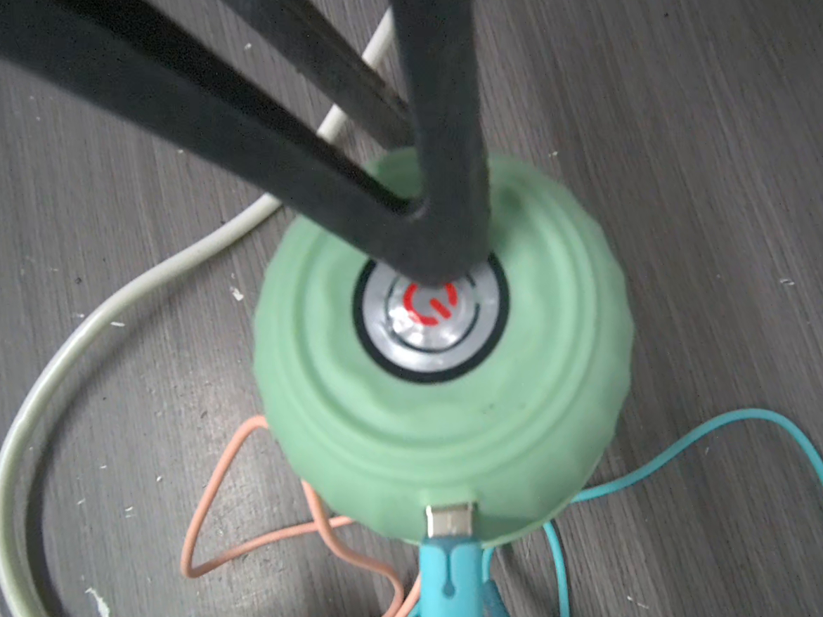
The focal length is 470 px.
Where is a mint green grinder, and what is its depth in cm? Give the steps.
Position in the image: (441, 396)
Edges: (269, 422), (628, 308)
Span in the image = sqrt((628 - 269)**2 + (422 - 308)**2) = 377 px
Physical span ~ 7.1 cm
Distance = focal length * physical span / span in the image = 470 * 7.1 / 377 = 8.9 cm
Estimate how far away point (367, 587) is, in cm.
19.0
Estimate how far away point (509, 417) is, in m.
0.084
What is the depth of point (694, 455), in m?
0.190
